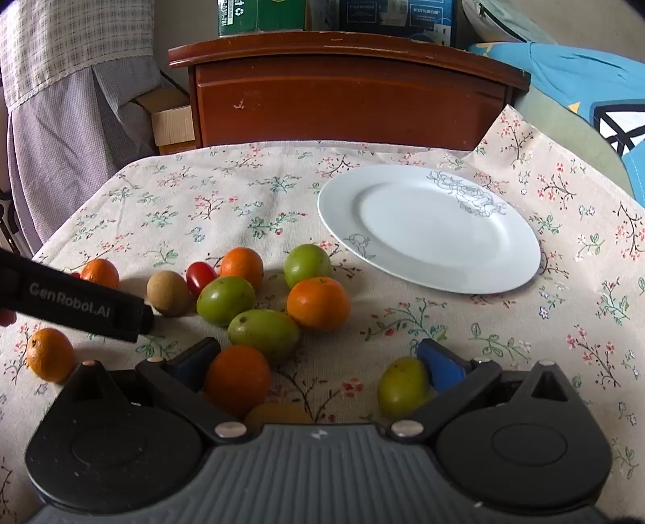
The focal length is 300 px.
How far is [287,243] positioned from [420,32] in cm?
51.9

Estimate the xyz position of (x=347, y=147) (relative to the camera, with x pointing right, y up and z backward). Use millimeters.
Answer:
(39, 167, -382)

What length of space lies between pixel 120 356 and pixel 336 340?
0.422 feet

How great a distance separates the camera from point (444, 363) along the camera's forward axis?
107mm

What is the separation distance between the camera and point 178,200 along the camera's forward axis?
29.3 cm

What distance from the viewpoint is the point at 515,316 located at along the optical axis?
0.554ft

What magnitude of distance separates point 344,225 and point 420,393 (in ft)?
0.475

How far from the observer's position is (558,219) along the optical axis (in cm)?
25.2

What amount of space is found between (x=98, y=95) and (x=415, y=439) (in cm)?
63.3

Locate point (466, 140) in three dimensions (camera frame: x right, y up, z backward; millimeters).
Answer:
(215, 189, -367)

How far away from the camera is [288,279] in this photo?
180mm

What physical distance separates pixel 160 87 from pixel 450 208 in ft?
2.270

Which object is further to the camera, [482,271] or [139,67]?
[139,67]

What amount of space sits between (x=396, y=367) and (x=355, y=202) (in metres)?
0.175

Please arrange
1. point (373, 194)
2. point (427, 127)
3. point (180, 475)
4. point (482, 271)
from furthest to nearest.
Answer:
point (427, 127)
point (373, 194)
point (482, 271)
point (180, 475)

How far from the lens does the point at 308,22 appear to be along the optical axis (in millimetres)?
277

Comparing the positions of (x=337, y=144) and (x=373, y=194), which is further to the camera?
(x=337, y=144)

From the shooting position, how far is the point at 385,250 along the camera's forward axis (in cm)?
20.9

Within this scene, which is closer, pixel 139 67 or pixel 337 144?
pixel 337 144

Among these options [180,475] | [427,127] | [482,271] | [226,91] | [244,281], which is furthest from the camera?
[427,127]

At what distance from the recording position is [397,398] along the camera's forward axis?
4.58 inches

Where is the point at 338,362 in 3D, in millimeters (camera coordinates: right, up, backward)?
(10, -47, -150)

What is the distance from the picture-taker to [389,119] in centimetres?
36.0
